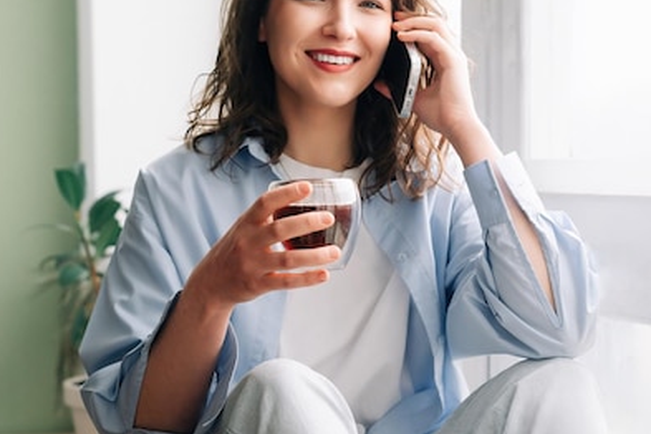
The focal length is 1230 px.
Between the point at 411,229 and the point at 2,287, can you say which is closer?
the point at 411,229

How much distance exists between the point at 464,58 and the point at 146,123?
1.48 metres

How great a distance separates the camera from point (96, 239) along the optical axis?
2686 millimetres

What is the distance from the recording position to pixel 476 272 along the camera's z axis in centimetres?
157

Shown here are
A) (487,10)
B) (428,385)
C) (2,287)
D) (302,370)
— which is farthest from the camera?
(2,287)

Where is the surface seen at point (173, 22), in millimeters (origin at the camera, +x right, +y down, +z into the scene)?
(-377, -482, 3025)

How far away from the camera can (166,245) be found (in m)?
1.60

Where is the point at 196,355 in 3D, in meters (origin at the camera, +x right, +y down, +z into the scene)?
(-0.15, 0.16, 1.40)

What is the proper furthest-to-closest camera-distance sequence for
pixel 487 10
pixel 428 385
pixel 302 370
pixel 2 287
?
pixel 2 287
pixel 487 10
pixel 428 385
pixel 302 370

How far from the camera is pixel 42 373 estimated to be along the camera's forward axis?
3.06 metres

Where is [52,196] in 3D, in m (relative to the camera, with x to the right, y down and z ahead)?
(-0.68, -0.05, 3.03)

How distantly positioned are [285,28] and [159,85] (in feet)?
4.63

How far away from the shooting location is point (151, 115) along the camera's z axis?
3.01 meters

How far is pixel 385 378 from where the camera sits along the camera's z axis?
1642mm

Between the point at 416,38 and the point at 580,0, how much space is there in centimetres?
41

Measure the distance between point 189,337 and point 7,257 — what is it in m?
1.74

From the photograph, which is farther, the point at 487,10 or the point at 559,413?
the point at 487,10

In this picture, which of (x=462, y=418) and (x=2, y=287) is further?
(x=2, y=287)

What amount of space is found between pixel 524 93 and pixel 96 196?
1.32 metres

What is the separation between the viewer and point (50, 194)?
303cm

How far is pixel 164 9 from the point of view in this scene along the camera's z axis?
3.01 m

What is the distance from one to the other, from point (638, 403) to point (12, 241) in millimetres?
1713

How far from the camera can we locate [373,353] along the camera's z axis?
1643 millimetres
